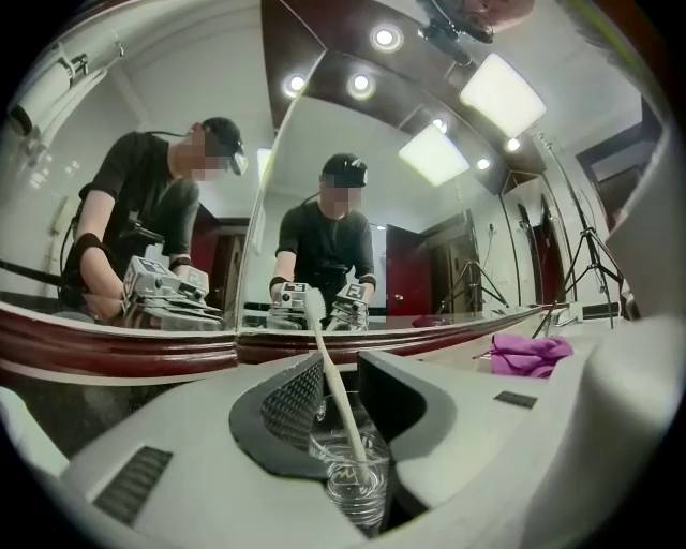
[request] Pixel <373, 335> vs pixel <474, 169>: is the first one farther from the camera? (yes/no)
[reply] No.
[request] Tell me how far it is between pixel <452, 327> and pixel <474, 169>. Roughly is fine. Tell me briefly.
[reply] The estimated distance from pixel <474, 169> to pixel <452, 327> is 1.48 m.
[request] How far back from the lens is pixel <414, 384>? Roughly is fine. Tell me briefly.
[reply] Measured from the camera, pixel <414, 384> is 0.06 m away.
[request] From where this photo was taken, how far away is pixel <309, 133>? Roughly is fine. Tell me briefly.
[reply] Pixel <309, 133> has a depth from the camera of 1.00 m.
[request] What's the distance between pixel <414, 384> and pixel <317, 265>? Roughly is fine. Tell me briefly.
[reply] The distance of pixel <414, 384> from pixel <317, 265> is about 0.79 m.
